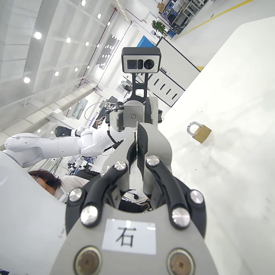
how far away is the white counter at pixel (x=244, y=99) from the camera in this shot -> roughly 28 centimeters
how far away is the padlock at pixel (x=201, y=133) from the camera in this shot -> roughly 33 centimeters
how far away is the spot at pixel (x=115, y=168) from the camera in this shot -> roughly 9 centimeters
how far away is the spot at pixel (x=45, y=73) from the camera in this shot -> roughly 383 centimeters
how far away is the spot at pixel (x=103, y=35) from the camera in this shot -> roughly 518 centimeters
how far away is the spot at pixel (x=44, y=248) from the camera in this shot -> roughly 30 centimeters
